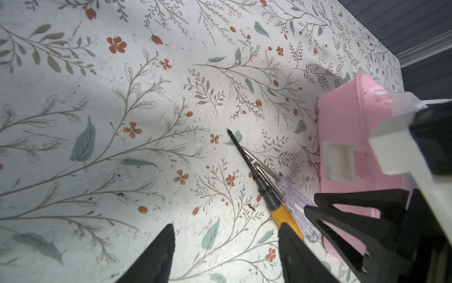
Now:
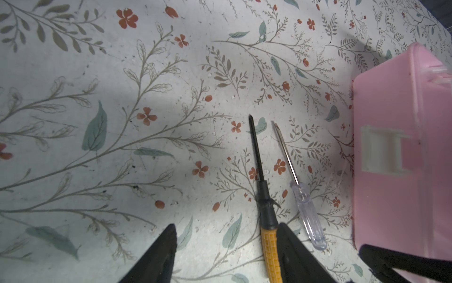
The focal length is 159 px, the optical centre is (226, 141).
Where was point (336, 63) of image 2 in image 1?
[302, 84]
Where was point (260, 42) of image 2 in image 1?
[235, 65]
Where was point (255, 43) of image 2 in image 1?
[231, 67]
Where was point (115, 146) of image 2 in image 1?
[102, 156]
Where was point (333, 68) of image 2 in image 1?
[300, 88]
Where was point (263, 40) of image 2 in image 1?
[238, 64]
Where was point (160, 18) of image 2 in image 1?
[146, 44]
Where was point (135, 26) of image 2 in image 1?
[123, 51]
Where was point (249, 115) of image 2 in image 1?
[226, 128]
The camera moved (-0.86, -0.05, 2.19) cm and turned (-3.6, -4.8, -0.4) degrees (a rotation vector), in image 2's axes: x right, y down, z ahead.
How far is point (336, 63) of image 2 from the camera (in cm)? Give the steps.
Match in image 1: (302, 84)
Lens distortion: small, but non-square pixels can throw off triangulation
Estimated depth ≈ 24.5 cm
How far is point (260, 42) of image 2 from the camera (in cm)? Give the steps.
Match in image 1: (235, 65)
Lens distortion: small, but non-square pixels can throw off triangulation
Estimated depth ≈ 18.9 cm
